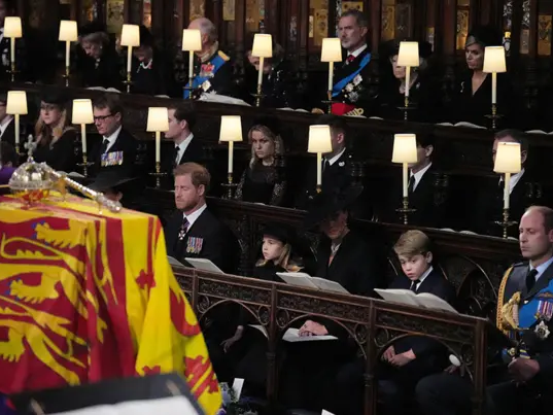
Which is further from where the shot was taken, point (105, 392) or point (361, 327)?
point (361, 327)

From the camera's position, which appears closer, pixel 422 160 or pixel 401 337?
pixel 401 337

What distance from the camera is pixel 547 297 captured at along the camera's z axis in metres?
7.56

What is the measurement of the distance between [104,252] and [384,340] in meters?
2.37

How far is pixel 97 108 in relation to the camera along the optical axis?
11.6m

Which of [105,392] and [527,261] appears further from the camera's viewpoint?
[527,261]

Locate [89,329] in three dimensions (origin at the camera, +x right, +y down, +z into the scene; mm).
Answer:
(-727, 471, 5277)

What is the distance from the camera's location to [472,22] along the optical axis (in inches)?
552

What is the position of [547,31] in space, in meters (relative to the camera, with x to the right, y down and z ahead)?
(2.75, -1.79, 13.83)

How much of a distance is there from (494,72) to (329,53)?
168cm

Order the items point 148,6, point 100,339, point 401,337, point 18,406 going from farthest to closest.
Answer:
1. point 148,6
2. point 401,337
3. point 100,339
4. point 18,406

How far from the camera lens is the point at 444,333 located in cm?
694

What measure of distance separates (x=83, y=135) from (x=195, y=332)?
6.23m

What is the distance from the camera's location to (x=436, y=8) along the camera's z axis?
14152 millimetres

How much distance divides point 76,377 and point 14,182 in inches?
33.4

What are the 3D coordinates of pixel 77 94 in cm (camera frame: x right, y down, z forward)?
(-197, -112, 1346)

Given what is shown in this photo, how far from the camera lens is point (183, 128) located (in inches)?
449

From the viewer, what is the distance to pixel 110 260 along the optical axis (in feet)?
17.4

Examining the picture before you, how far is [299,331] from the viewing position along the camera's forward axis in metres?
8.15

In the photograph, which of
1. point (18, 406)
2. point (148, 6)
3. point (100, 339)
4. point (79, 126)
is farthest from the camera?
point (148, 6)

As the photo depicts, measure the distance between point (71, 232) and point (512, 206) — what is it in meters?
5.00

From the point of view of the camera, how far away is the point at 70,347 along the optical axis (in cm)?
528

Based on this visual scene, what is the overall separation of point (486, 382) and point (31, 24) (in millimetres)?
11125
